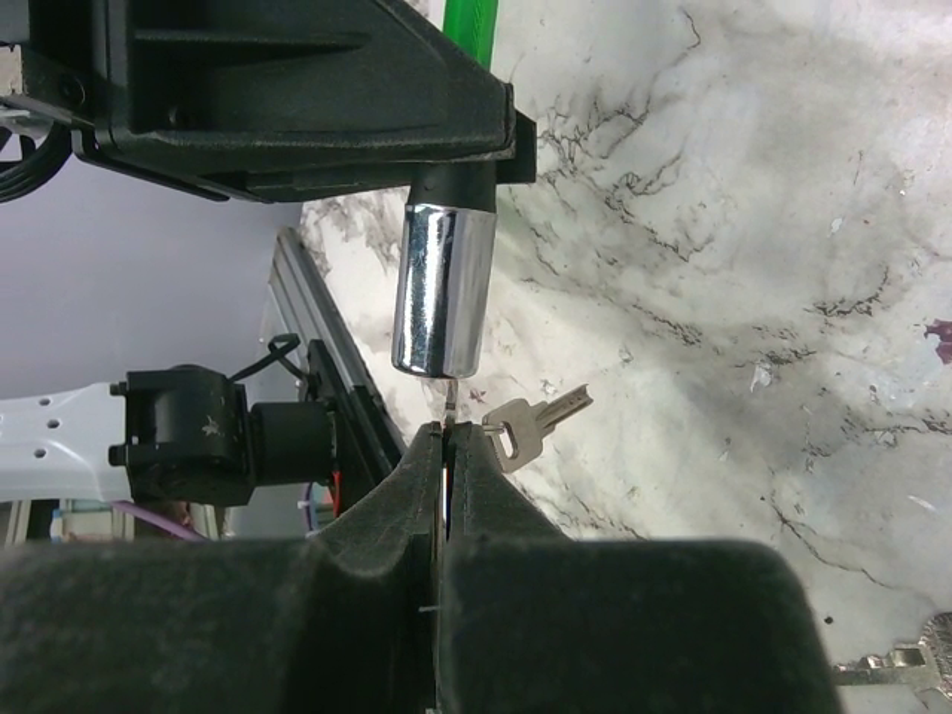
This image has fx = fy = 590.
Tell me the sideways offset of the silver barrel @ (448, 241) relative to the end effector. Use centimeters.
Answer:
Left by 0.1 cm
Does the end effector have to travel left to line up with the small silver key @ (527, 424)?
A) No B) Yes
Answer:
A) No
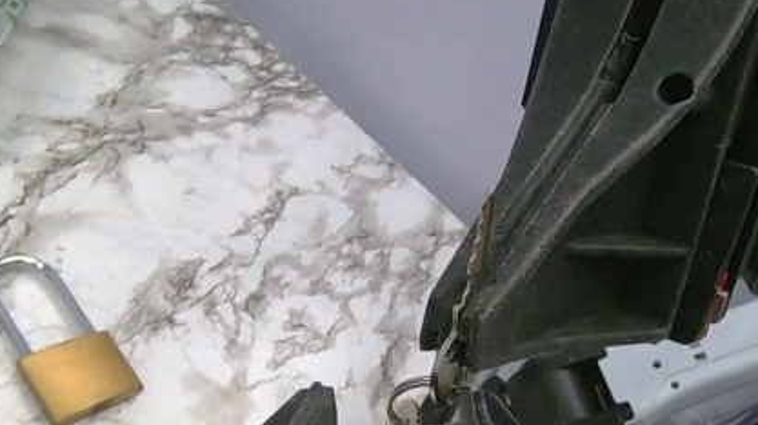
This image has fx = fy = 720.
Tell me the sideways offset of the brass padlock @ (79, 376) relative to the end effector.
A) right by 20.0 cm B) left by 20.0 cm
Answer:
B) left by 20.0 cm
